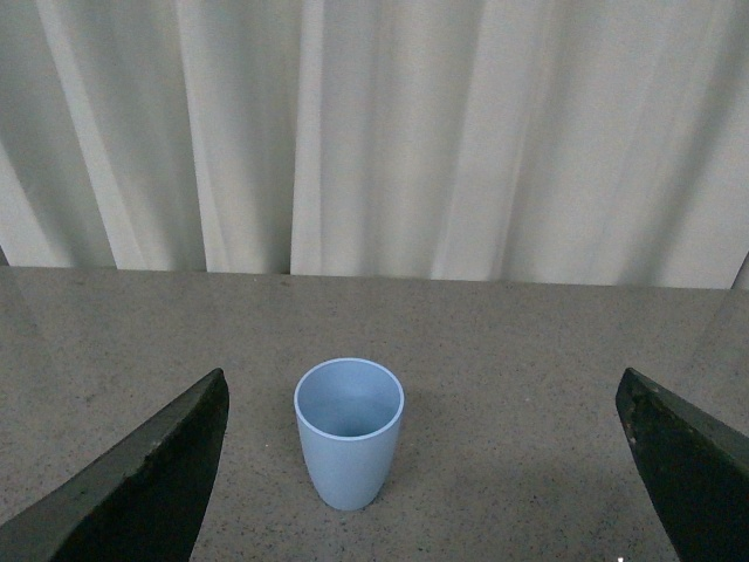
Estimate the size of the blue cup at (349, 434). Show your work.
Physical span ≈ 11.4 cm
Endpoints: (349, 358), (349, 509)
Span in pixels = 509 - 358 = 151 px
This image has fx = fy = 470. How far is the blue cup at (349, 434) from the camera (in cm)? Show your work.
Distance = focal length × physical span / span in pixels = 470 × 11.4 / 151 = 35.5 cm
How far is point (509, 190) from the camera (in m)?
0.600
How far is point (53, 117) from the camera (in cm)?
56.5
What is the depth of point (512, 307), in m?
0.615
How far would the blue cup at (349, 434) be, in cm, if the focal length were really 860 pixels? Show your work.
Distance = focal length × physical span / span in pixels = 860 × 11.4 / 151 = 64.9 cm
